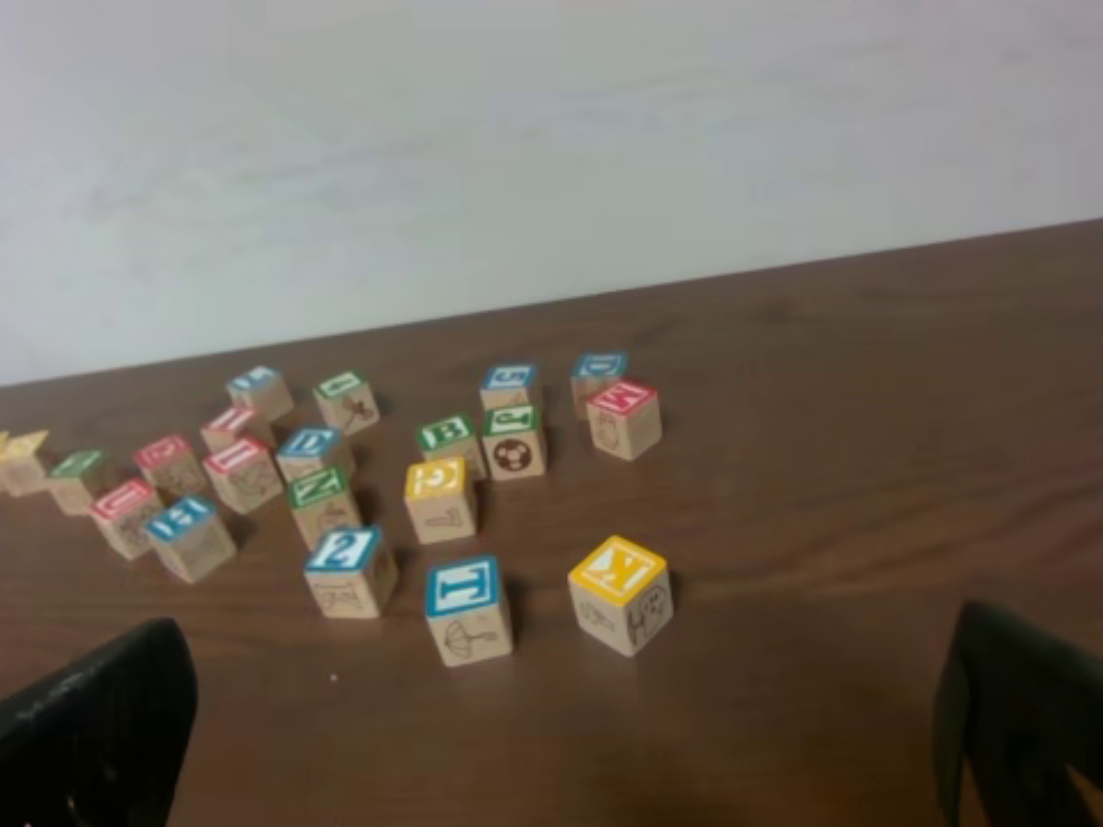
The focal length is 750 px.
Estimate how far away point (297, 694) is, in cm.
31.4
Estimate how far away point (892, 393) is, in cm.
41.8
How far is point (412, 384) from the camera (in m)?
0.538
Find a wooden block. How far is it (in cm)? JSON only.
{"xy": [619, 577], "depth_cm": 29.4}
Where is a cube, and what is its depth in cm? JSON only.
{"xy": [348, 566], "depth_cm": 33.1}
